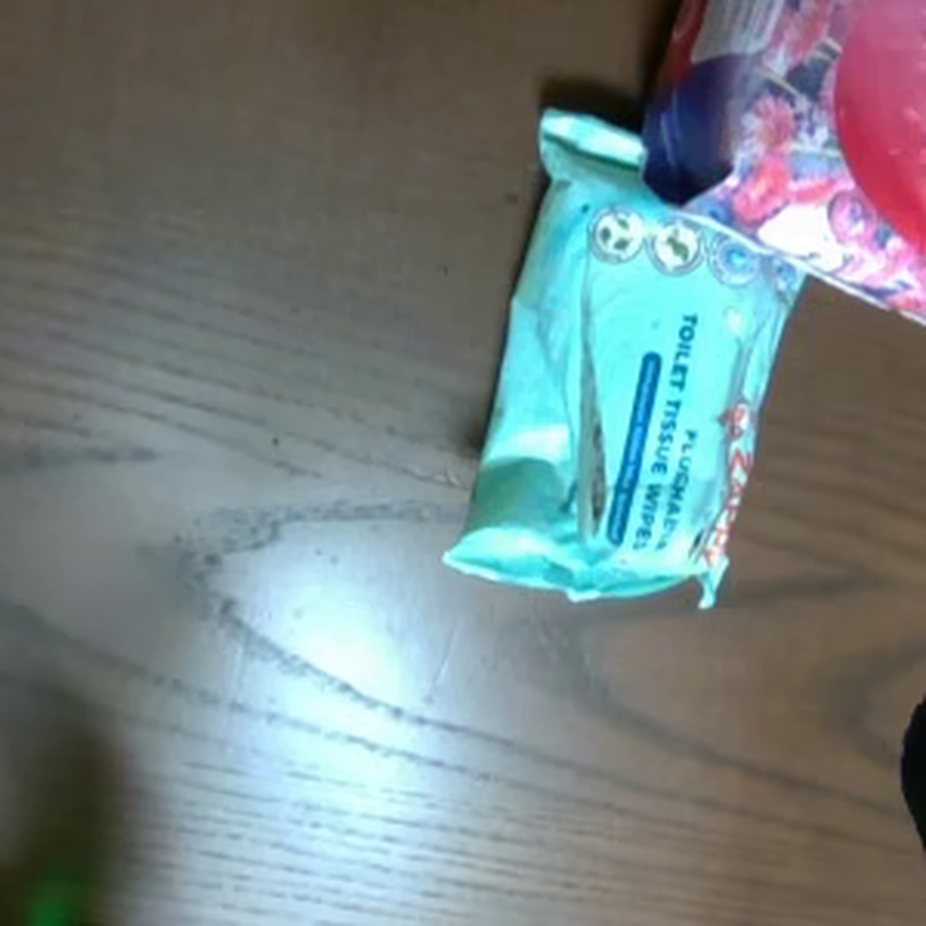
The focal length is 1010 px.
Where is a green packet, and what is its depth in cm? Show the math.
Location: (649, 307)
Opposite edges: (508, 343), (762, 398)
Size in the image = √((762 - 508)² + (398 - 343)²) = 260 px
Actual size ≈ 6.6 cm
Depth = focal length · actual size / size in the image = 1010 · 6.6 / 260 = 25.6 cm
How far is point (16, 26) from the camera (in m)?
0.253
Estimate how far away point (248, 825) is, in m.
0.317
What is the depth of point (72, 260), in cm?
26.8
